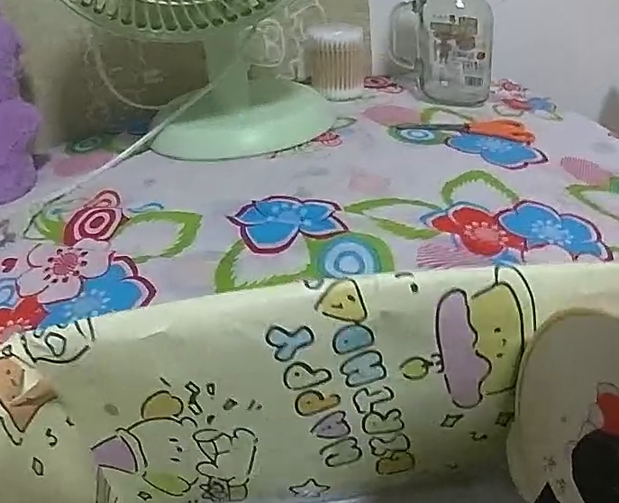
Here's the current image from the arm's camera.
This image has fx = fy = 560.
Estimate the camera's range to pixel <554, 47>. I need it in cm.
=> about 73.4 centimetres
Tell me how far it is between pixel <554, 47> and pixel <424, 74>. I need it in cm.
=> about 33.7 centimetres
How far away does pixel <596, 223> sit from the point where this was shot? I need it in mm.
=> about 359 millimetres
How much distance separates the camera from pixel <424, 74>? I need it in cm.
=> about 54.5 centimetres
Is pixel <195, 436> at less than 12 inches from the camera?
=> yes
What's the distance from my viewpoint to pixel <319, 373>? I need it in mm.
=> about 141 millimetres
